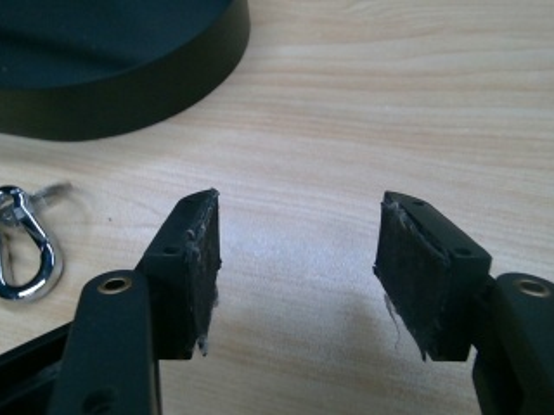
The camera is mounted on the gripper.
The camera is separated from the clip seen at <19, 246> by 5.4 in.
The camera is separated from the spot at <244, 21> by 7.3 in.
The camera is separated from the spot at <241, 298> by 4.8 in.
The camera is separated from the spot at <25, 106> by 5.8 in.
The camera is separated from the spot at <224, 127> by 6.5 in.
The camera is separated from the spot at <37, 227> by 5.2 in.
